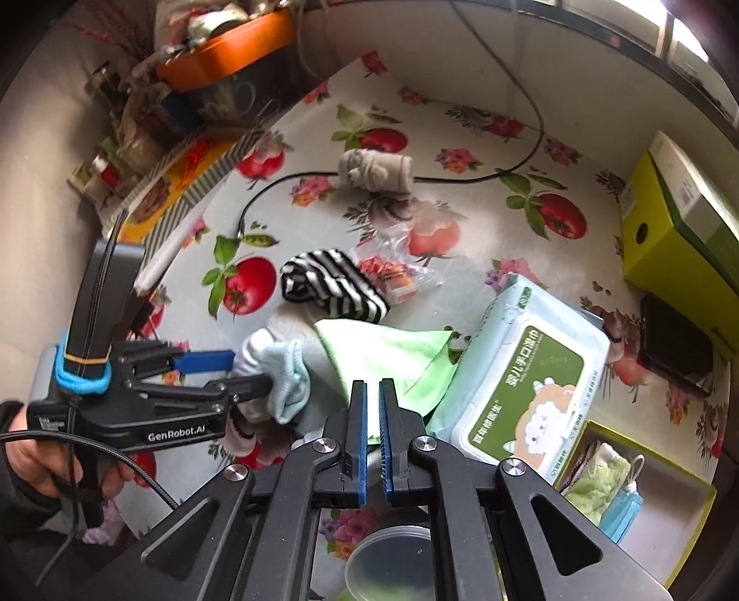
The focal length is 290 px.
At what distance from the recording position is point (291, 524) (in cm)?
4.6

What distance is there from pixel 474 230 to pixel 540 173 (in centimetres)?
14.8

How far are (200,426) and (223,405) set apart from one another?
0.063 ft

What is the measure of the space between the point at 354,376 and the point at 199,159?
51.0cm

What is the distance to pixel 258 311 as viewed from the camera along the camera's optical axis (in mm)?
260

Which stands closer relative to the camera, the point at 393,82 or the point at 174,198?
the point at 393,82

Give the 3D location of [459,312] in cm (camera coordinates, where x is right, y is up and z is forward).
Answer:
(7.5, 0.2, 22.9)

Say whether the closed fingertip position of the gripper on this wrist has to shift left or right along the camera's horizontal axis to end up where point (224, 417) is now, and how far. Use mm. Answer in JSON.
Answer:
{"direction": "left", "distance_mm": 80}

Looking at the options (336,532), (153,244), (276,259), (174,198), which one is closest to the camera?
(336,532)

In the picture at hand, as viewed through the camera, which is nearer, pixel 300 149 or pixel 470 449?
pixel 470 449

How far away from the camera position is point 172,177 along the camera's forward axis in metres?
0.411

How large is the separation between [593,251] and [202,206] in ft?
1.714

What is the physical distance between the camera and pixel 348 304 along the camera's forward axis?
207 mm

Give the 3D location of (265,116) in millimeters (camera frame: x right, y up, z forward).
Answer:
(-197, 375, 418)

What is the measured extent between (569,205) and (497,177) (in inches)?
3.76

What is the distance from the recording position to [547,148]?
29.4 cm

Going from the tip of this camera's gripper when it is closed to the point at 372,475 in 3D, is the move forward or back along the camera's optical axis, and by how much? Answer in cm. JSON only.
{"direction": "forward", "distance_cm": 2.9}

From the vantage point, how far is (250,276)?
0.278 metres

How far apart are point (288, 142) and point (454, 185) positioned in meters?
0.225

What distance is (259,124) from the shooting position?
40.5 cm

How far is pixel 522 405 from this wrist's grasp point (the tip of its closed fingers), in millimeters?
85

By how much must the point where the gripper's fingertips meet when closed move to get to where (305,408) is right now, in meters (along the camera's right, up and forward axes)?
(-0.052, -0.040, 0.088)

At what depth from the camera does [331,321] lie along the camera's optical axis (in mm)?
175

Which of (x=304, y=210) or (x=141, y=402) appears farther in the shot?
(x=304, y=210)

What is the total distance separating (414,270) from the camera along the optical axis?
0.737ft

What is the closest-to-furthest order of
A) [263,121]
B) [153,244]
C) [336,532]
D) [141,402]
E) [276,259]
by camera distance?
[141,402], [336,532], [276,259], [153,244], [263,121]

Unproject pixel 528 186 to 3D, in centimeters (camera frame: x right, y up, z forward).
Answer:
(18.8, 15.1, 27.4)
